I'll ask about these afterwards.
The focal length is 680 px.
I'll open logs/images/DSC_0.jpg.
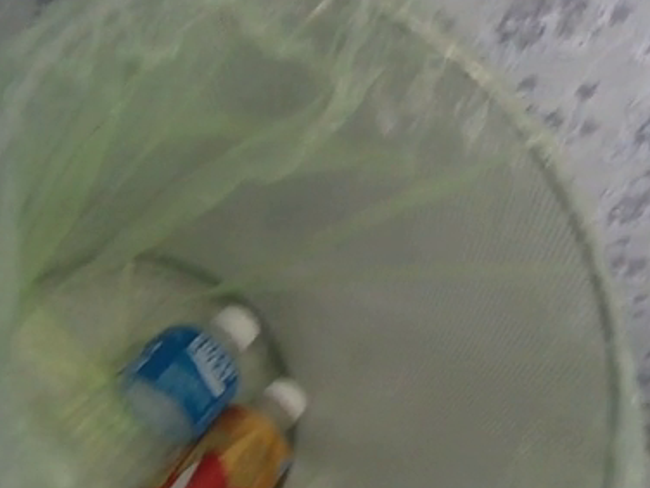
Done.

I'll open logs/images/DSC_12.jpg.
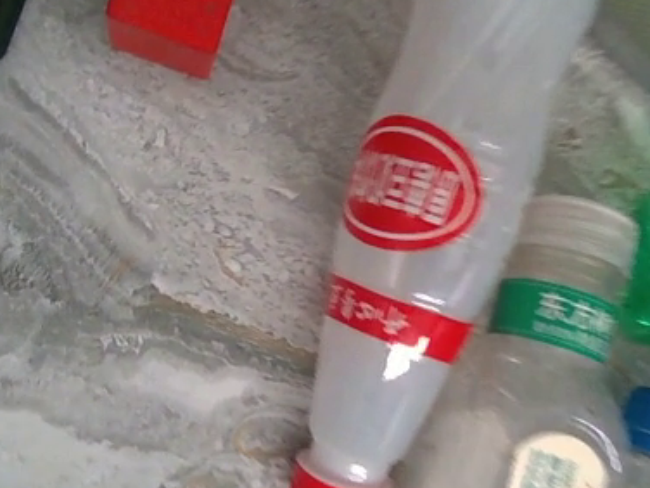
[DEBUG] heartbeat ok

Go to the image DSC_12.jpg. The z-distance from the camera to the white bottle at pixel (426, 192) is 18.2 cm.
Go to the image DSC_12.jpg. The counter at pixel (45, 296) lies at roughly 20.8 cm from the camera.
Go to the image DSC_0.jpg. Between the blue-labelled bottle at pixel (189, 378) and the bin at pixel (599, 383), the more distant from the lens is the blue-labelled bottle.
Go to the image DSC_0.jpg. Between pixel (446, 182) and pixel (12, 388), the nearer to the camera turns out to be pixel (12, 388).
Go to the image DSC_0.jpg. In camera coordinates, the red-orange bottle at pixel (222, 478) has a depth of 40.5 cm.
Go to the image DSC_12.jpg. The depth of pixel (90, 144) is 21.3 cm.
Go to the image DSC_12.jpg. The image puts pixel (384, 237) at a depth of 18.7 cm.
